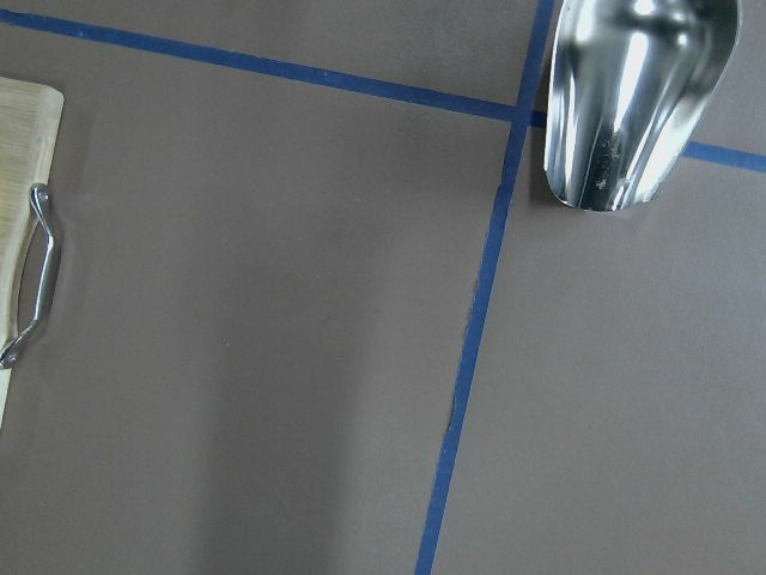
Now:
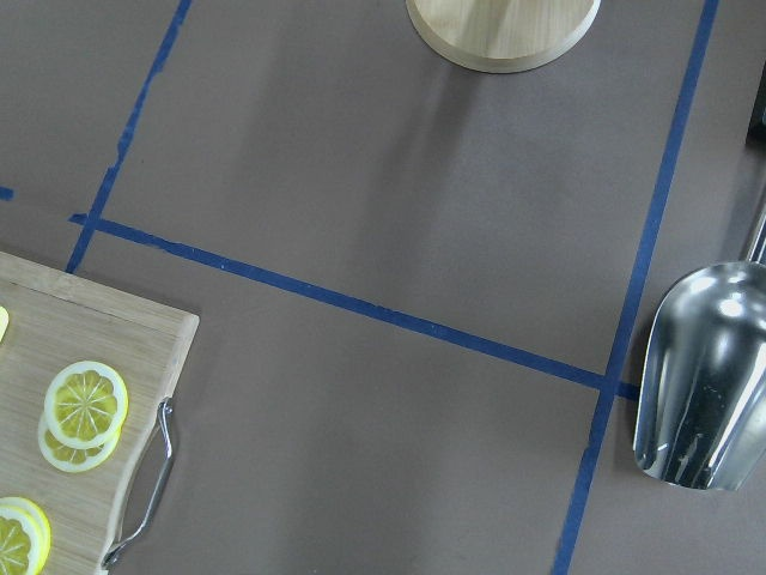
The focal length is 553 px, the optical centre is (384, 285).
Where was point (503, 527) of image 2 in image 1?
[417, 276]
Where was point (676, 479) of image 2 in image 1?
[593, 205]
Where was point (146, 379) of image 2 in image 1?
[10, 163]
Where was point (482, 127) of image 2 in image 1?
out of view
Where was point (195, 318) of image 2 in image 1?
[57, 93]
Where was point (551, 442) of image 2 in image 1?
[462, 184]
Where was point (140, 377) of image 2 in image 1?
[3, 163]
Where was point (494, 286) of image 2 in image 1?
[390, 22]
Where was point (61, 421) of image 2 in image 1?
out of view
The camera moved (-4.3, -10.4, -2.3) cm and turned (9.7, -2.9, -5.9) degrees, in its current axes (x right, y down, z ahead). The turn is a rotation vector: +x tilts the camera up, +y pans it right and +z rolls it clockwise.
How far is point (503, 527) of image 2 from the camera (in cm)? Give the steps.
In image 1: (417, 276)
Lens distortion: small
With the camera's turn undone = (417, 276) rotated by (-9.7, 2.9, 5.9) degrees = (442, 375)
Shift in y = 375 − 527 = -152 px
Pixels from centre = 375 − 285 = 90 px
Depth = (focal length × move down − pixels from centre × move ahead) / shift = (553 × (-10.4) − 90 × (-2.3)) / (-152) = (-5751.2 − (-207)) / (-152) = -5544.2 / (-152) = 36.5 cm
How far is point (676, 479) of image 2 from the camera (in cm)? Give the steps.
In image 1: (593, 205)
Lens distortion: small
With the camera's turn undone = (593, 205) rotated by (-9.7, 2.9, 5.9) degrees = (627, 322)
Shift in y = 322 − 479 = -157 px
Pixels from centre = 322 − 285 = 37 px
Depth = (focal length × move down − pixels from centre × move ahead) / shift = (553 × (-10.4) − 37 × (-2.3)) / (-157) = (-5751.2 − (-85.1)) / (-157) = -5666.1 / (-157) = 36.1 cm
